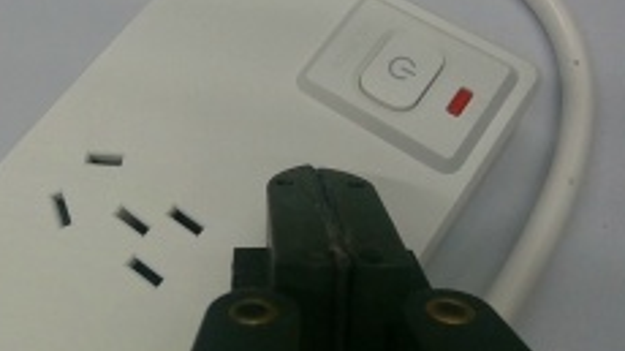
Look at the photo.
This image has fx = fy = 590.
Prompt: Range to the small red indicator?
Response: About 11.8 cm

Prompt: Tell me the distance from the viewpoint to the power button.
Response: About 12.2 cm

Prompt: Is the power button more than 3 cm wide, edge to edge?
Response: Nope

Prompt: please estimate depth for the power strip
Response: About 12.8 cm

